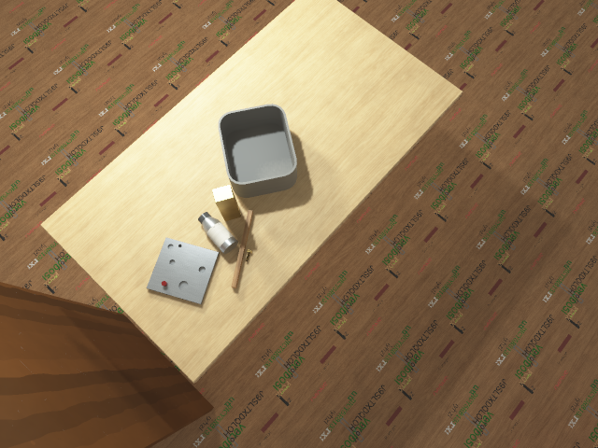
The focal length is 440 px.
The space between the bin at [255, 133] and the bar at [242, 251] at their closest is 4 centimetres.
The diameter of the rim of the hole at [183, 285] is 2 centimetres.
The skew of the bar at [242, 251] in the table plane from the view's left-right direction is 80°.
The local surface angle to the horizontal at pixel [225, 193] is 1°.
